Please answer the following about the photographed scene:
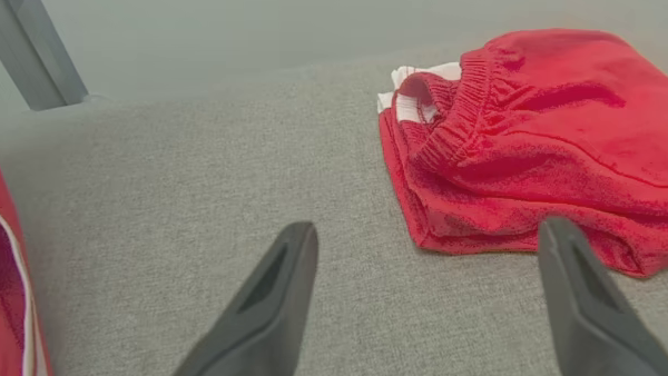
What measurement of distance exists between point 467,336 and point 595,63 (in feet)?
0.581

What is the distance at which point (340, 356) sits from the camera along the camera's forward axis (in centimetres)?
20.9

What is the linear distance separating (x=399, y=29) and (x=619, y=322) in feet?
2.170

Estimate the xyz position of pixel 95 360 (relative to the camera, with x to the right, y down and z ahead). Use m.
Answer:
(-0.089, 0.065, 0.228)

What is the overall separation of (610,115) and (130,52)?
0.609 metres

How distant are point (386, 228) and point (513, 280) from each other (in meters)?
0.063

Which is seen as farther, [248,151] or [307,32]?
[307,32]

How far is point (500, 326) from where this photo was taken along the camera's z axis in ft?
0.676

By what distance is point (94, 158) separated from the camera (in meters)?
0.357

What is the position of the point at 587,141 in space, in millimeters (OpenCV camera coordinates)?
(114, -20, 238)

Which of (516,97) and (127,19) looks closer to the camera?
(516,97)

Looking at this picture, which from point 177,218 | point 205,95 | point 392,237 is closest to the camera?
point 392,237

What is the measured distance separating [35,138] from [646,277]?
1.258 ft

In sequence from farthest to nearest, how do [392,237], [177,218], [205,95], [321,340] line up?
[205,95] → [177,218] → [392,237] → [321,340]

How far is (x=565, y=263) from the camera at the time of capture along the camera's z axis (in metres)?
0.089

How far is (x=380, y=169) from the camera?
295 millimetres

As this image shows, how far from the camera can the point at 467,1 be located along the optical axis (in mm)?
675

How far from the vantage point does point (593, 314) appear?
0.079 m

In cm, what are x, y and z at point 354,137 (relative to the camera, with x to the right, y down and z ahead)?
(1.2, -2.9, 32.5)

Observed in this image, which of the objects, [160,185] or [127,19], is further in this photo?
[127,19]

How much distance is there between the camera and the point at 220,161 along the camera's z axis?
32.8 cm

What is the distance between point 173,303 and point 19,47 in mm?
589

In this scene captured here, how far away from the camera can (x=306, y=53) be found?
71.4 cm
